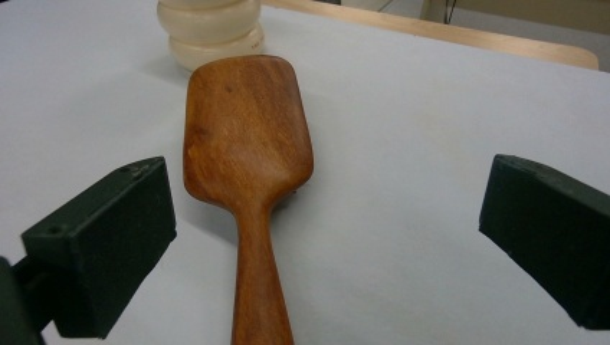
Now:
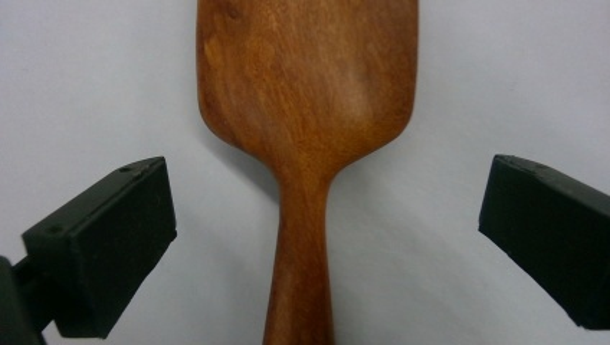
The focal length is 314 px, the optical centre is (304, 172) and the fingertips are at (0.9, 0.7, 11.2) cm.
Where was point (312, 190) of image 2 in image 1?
[257, 212]
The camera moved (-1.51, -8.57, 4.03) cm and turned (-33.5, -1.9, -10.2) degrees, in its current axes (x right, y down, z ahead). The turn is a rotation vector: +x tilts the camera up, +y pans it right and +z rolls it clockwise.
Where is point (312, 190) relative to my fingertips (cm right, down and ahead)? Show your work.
Same point in image 1: (257, 212)
Lens distortion: small
Without the rotation = (257, 212) rotated by (33.5, 1.9, 10.2) degrees = (274, 9)
Disparity in y = 9 - 190 = -181 px
Pixels from centre = 9 - 172 = -163 px
Depth = (focal length · move down - pixels from centre · move ahead) / disparity = (314 · (-8.57) - (-163) · 4.03) / (-181) = (-2690.98 - (-656.89)) / (-181) = -2034.09 / (-181) = 11.2 cm
Right of the camera = (x - centre x) · depth / focal length = (312 - 304) · 11.2 / 314 = 0.3 cm
Down from the camera = (y - centre y) · depth / focal length = (190 - 172) · 11.2 / 314 = 0.6 cm
Offset = (right, down, depth) - fingertips = (0.3, 0.6, 11.2) - (0.9, 0.7, 11.2) = (-0.6, -0.1, 0.0) cm
Is that point where the fingertips would close? yes
